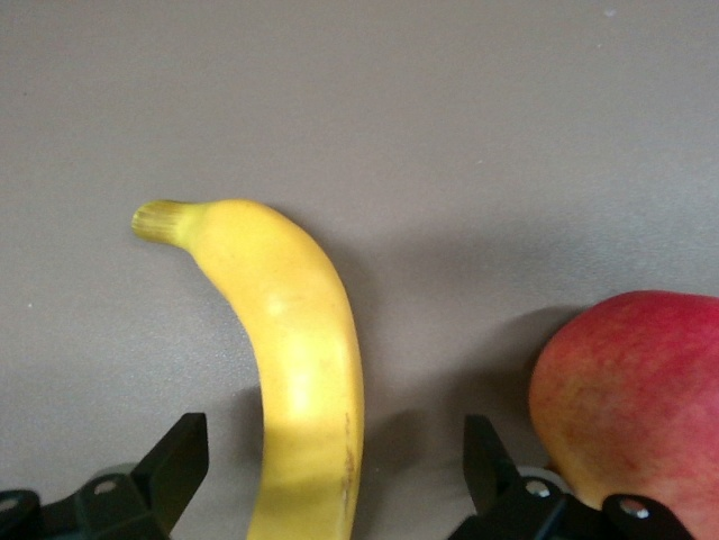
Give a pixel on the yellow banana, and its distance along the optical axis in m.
column 298, row 360, 0.142 metres
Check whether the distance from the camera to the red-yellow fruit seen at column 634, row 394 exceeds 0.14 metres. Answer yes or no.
no
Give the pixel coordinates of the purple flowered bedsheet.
not in the image
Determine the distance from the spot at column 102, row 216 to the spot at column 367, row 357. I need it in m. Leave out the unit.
0.130
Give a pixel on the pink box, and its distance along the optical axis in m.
not in this picture
